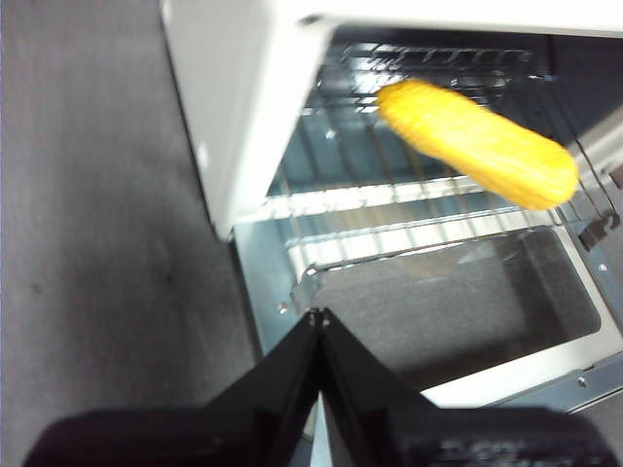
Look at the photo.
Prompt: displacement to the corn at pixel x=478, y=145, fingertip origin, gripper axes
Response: 83 mm right, 33 mm up and 131 mm forward

